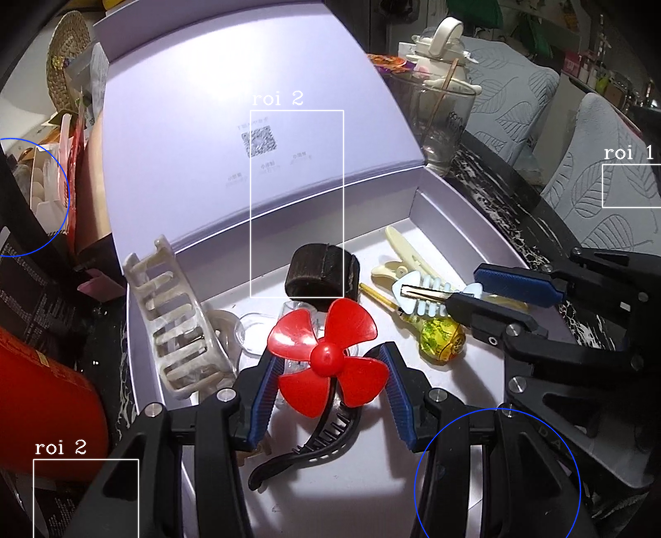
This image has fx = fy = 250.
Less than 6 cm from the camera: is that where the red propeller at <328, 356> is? no
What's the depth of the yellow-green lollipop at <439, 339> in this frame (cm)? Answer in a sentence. The yellow-green lollipop at <439, 339> has a depth from the camera of 13.2 cm.
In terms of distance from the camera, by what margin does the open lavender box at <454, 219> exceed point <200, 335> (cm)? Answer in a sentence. The additional distance from the camera to the open lavender box at <454, 219>, beyond point <200, 335>, is 5.8 cm.
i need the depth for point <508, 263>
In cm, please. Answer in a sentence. The distance between the lens and point <508, 263> is 13.0 cm.
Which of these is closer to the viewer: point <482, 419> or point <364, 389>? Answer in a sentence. From the camera's viewpoint, the closer of point <482, 419> and point <364, 389> is point <482, 419>.
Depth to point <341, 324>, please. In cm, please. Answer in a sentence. The camera sees point <341, 324> at a depth of 11.0 cm.
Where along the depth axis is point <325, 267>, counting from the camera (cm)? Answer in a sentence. The estimated depth of point <325, 267> from the camera is 13.8 cm.
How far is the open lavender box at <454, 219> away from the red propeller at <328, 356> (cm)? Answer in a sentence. The red propeller at <328, 356> lies at a distance from the open lavender box at <454, 219> of about 13.2 cm.
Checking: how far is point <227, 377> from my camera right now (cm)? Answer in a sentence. The range from the camera to point <227, 377> is 10.6 cm.
